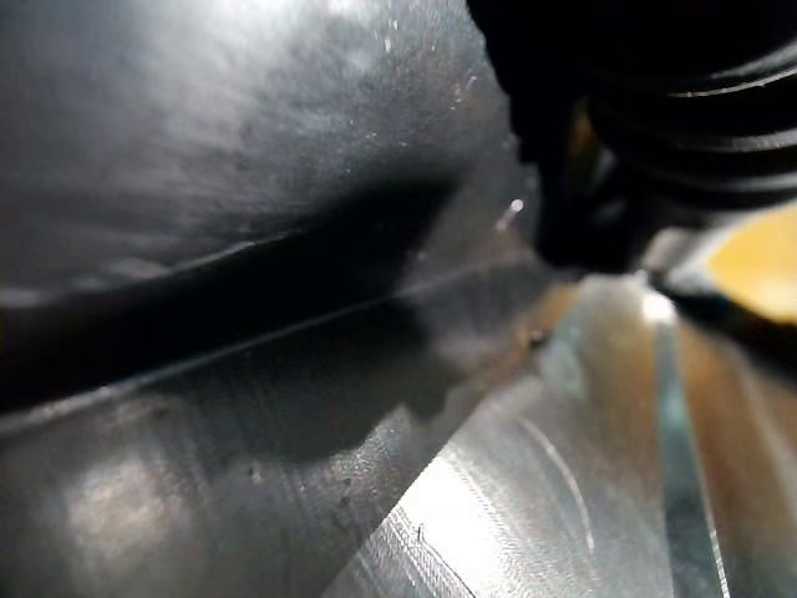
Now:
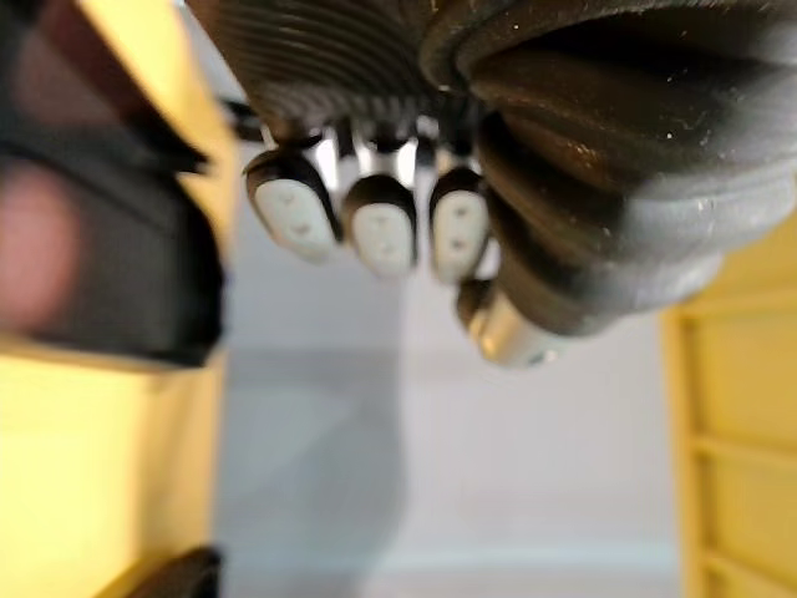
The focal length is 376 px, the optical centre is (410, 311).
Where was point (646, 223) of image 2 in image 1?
moved
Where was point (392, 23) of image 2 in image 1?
moved
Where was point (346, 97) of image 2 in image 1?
moved
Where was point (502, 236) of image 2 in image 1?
on the gripper
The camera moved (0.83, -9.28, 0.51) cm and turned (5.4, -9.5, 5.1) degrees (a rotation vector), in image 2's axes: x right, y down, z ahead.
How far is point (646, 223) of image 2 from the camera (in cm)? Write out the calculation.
Match in image 1: it moved, so can't triangulate
Depth ≈ 5.2 cm
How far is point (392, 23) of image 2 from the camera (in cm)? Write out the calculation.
Match in image 1: it moved, so can't triangulate
Depth ≈ 6.2 cm
